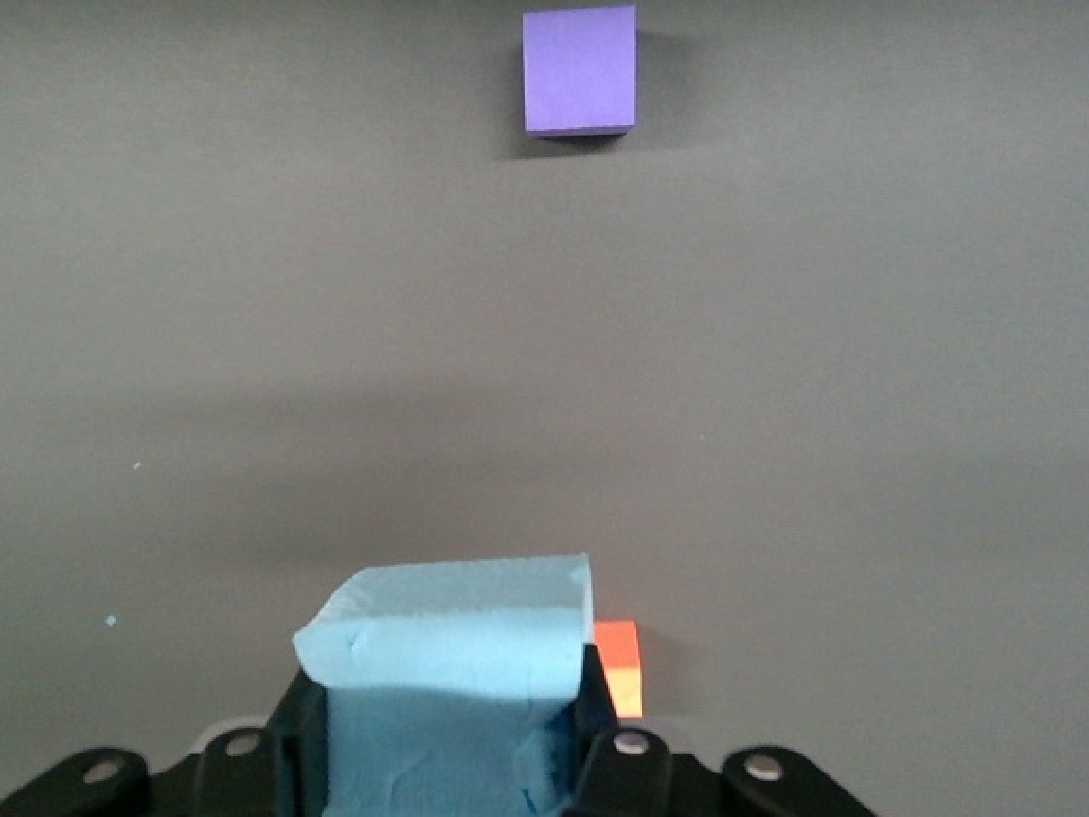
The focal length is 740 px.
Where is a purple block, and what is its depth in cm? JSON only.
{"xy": [578, 50], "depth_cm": 39.3}
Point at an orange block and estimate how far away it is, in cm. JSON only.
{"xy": [616, 637], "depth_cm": 54.6}
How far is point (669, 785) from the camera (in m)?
0.107
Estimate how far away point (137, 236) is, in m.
0.515
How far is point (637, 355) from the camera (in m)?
0.499
